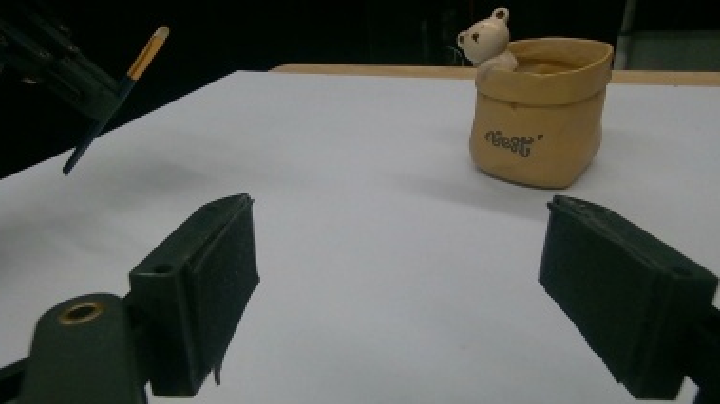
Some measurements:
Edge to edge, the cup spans 75 mm.
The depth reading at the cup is 240 mm.
